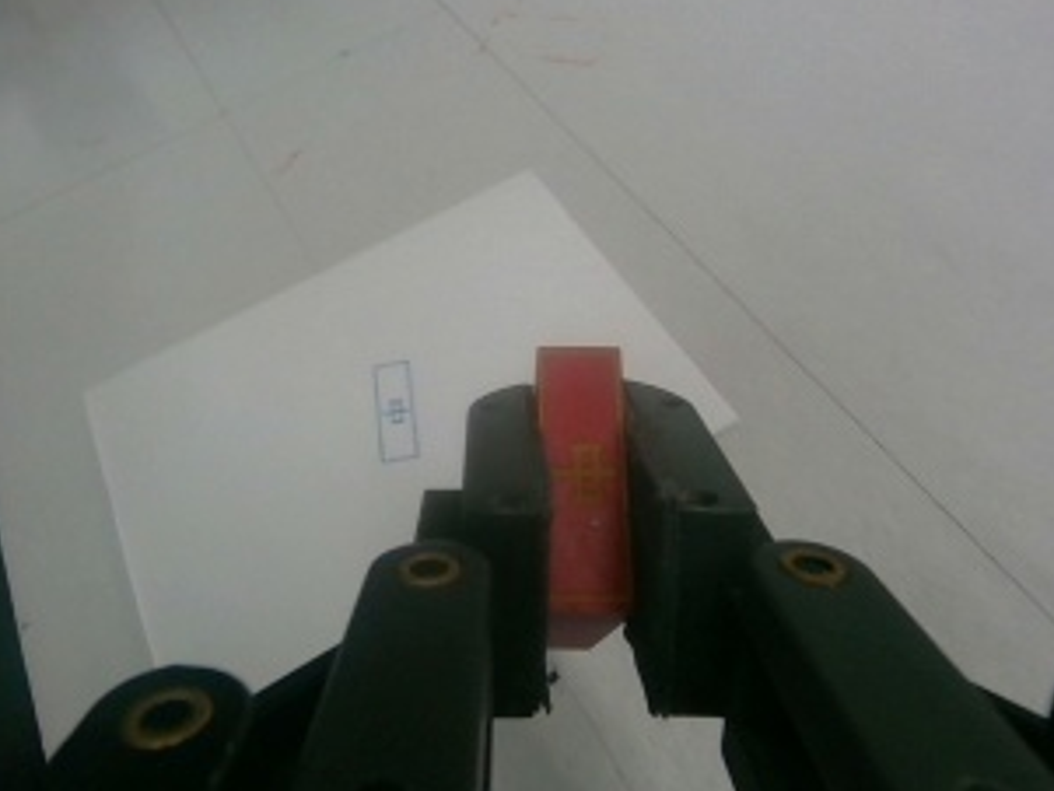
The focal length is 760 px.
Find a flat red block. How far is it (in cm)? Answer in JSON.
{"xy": [583, 488], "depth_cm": 9.3}
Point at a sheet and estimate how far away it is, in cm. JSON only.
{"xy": [292, 460], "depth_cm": 19.8}
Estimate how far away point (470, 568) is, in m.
0.071
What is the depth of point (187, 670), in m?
0.062
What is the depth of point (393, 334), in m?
0.213
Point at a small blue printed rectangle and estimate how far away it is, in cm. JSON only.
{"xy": [393, 411], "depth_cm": 20.1}
